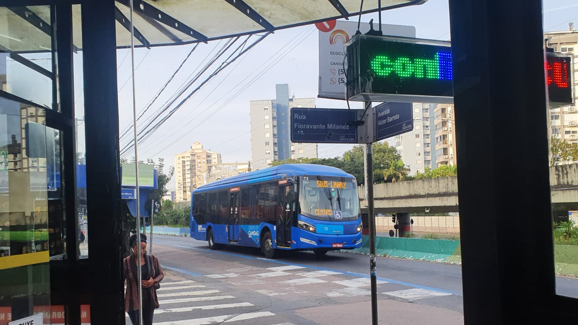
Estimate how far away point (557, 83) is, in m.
2.10
